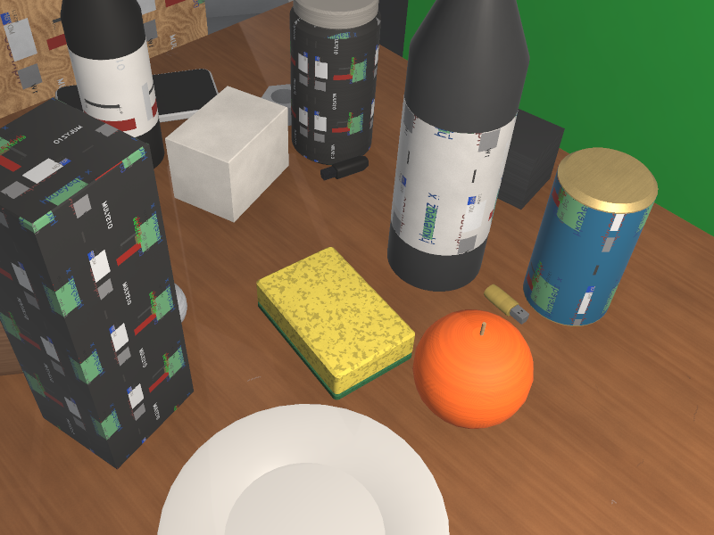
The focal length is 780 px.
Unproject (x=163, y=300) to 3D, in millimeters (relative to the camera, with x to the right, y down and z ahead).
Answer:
(-111, 19, 445)

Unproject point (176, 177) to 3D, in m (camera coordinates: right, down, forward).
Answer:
(-0.149, -0.074, 0.639)

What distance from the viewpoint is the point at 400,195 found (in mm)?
558

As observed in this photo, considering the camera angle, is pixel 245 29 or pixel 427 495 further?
pixel 245 29

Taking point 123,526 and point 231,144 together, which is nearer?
point 123,526

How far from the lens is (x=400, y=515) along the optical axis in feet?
1.515

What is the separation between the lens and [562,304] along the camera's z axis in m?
0.562

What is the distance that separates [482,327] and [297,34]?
0.290m

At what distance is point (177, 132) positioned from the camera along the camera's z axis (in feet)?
2.027

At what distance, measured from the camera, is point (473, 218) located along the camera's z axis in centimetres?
54.8

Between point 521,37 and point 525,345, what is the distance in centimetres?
19.0

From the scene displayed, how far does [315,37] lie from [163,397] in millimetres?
298

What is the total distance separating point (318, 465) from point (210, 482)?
6.7 cm

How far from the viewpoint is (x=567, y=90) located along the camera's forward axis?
0.954 meters

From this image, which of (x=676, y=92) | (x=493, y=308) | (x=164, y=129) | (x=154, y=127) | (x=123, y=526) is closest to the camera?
(x=123, y=526)

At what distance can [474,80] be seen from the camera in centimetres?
46.4

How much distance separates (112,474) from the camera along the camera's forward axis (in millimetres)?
481
